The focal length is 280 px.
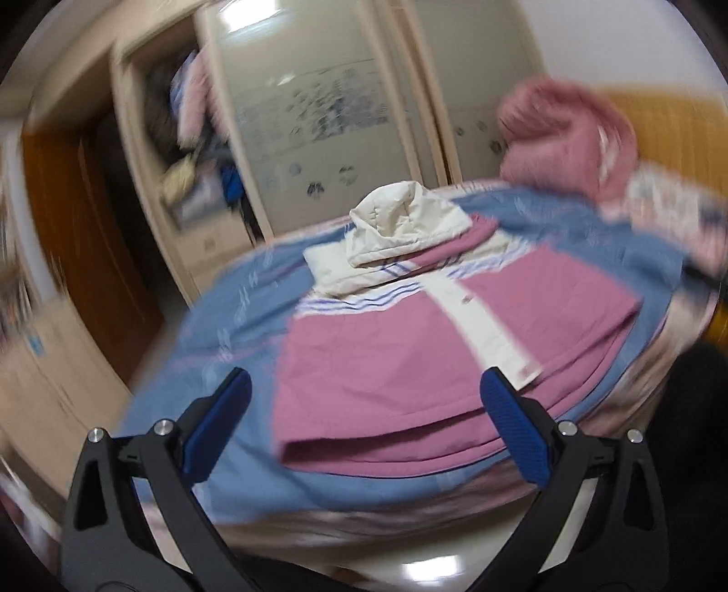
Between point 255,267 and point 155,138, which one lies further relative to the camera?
point 155,138

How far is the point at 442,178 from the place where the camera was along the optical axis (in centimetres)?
134.9

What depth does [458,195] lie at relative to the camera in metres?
1.103

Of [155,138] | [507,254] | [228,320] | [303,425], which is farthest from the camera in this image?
[155,138]

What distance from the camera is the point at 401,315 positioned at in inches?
18.08

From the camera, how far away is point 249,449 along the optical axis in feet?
0.991

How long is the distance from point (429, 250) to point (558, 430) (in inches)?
21.18

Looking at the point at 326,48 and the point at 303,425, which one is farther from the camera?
the point at 326,48

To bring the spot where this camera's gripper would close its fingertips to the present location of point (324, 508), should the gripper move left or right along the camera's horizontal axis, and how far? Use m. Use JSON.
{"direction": "left", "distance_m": 0.043}

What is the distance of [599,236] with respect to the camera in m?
0.512

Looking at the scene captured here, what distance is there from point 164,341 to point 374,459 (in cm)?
224.7

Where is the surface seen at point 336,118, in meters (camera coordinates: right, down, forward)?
(-0.130, -0.784, 1.117)

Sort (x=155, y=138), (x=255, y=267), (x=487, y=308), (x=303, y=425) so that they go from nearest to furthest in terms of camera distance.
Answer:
(x=303, y=425) → (x=487, y=308) → (x=255, y=267) → (x=155, y=138)

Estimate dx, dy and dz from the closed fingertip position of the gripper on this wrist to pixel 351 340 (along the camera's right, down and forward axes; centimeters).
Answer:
(-1.9, 4.5, 29.7)

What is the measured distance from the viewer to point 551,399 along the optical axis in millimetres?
251

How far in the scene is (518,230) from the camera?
2.134 ft

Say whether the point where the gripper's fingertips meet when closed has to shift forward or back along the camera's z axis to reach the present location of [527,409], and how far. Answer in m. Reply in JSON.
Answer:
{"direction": "back", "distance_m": 0.055}

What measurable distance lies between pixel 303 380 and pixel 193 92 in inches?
56.73

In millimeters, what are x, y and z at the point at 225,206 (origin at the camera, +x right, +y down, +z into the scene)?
(-707, -418, 1265)

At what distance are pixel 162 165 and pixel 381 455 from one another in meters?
1.723

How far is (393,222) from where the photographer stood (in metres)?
0.618

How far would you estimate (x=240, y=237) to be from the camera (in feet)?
4.371

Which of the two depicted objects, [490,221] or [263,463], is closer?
[263,463]

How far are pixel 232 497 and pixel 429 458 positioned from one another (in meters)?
0.252

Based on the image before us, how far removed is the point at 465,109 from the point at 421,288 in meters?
1.200

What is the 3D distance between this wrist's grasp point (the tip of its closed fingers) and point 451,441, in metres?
0.187

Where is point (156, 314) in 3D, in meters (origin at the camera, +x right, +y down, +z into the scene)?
(-1.775, 0.222, 1.900)
